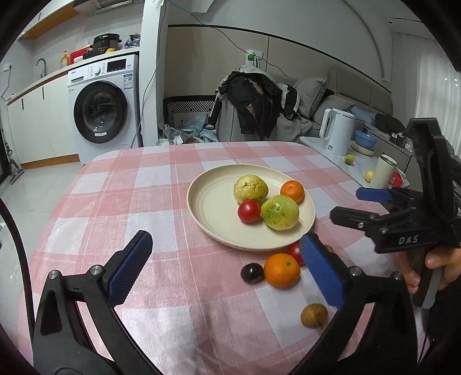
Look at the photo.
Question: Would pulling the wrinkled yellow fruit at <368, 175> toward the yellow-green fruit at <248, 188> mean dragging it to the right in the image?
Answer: No

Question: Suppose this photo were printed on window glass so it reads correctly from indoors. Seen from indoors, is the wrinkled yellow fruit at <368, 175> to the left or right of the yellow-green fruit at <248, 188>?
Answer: Right

